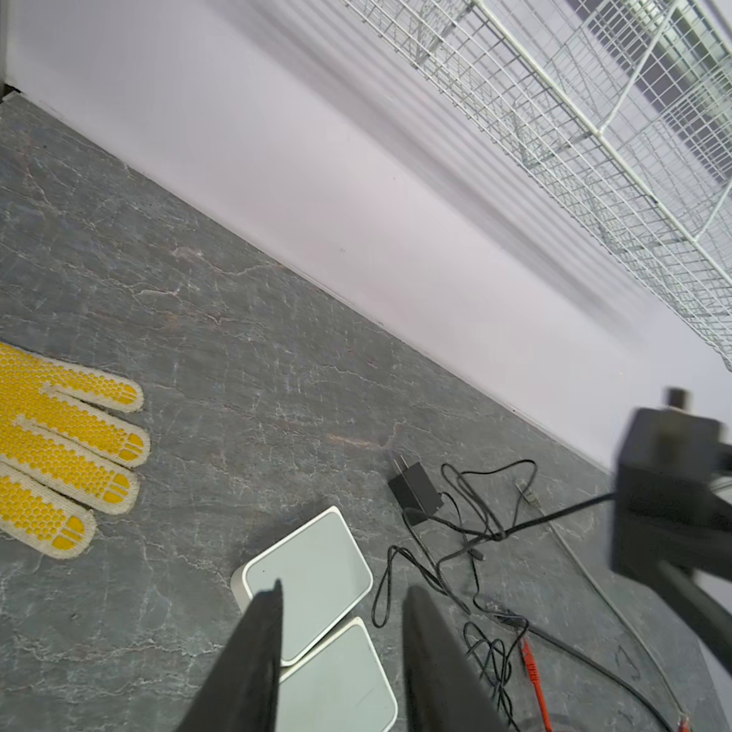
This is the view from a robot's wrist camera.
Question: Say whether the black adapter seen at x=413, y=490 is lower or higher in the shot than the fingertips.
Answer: higher

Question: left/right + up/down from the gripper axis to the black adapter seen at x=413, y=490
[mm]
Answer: 84 mm to the right; 205 mm down

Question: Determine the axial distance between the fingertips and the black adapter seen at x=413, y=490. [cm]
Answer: 27.3 cm

